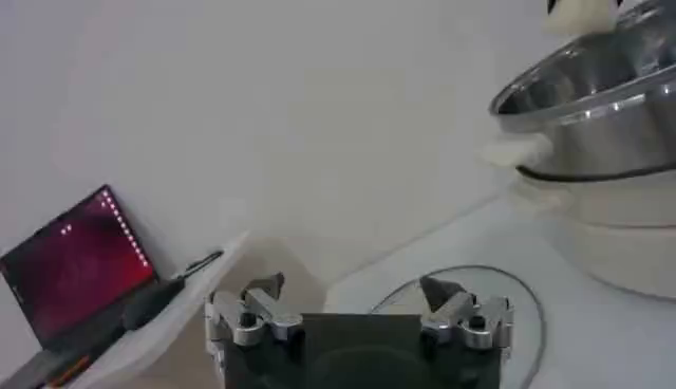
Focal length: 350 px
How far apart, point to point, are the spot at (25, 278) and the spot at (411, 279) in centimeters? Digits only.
87.6
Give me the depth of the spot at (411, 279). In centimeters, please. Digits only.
61.7
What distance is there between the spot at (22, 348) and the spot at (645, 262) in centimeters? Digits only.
128.6
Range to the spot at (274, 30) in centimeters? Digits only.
62.3
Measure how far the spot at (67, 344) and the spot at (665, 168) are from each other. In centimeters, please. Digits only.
91.9
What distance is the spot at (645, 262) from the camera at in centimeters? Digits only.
31.5
